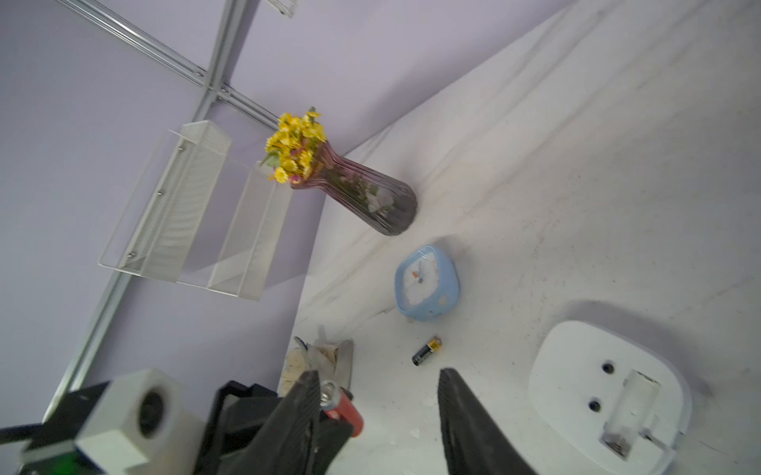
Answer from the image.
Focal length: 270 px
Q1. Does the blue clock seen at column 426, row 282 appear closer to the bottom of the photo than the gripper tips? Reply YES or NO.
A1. NO

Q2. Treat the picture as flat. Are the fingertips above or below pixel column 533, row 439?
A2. above

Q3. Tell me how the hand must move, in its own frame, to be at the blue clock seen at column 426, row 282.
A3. right by 71 mm, down by 146 mm, forward by 253 mm

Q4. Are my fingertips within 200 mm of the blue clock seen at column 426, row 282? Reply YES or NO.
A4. NO

